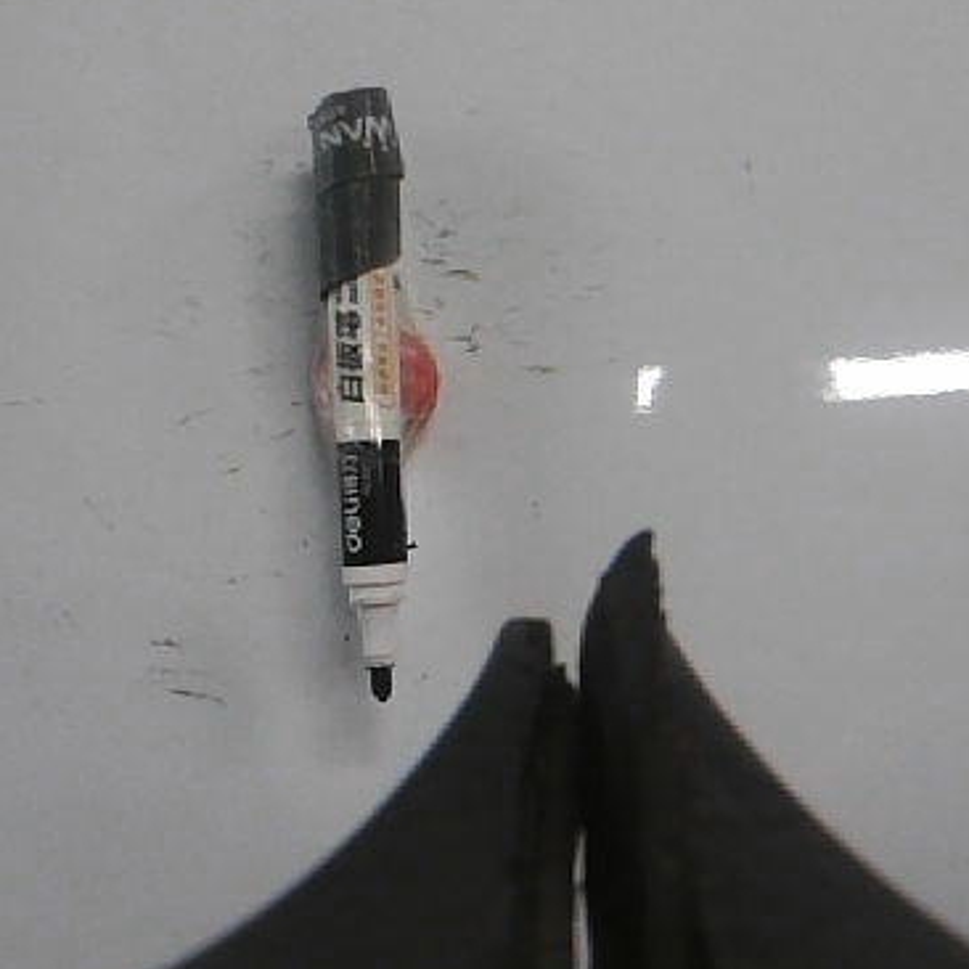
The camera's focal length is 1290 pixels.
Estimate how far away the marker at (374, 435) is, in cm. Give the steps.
True span ≈ 13.7 cm
Opposite edges: (352, 91), (391, 688)
Span in the image = √((391 − 352)² + (688 − 91)²) = 598 px
Depth = focal length × true span ÷ span in the image = 1290 × 13.7 ÷ 598 = 29.6 cm
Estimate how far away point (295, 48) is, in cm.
32.4
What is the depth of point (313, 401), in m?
0.314
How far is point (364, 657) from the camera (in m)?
0.313
